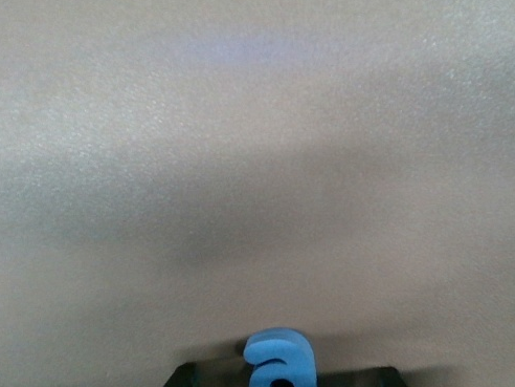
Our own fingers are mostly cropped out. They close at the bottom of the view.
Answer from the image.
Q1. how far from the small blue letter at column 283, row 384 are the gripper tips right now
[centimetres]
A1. 1.6 centimeters

